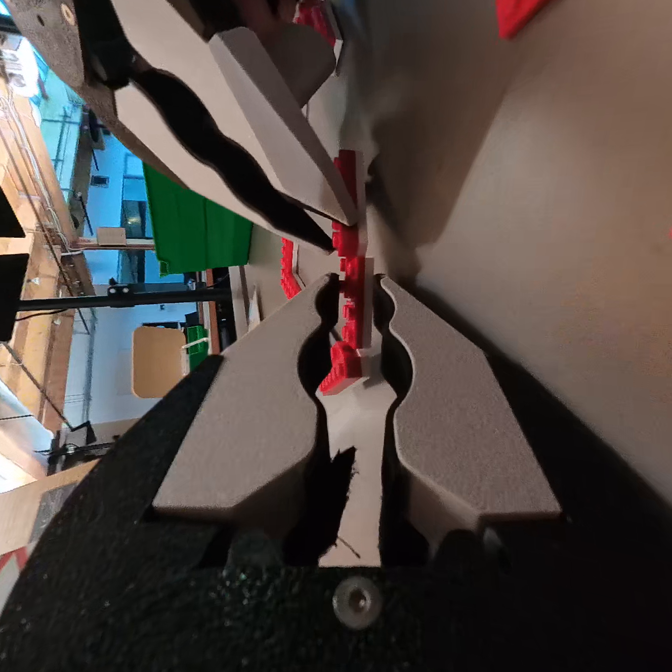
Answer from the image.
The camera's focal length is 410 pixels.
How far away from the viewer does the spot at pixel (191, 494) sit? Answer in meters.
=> 0.068m
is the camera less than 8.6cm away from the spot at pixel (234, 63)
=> No
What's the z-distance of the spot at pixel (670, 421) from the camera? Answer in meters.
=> 0.063m
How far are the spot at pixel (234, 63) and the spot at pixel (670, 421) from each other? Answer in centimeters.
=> 13.2cm
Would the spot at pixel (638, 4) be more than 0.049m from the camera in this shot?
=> Yes
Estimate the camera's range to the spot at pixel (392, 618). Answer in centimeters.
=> 5.0cm
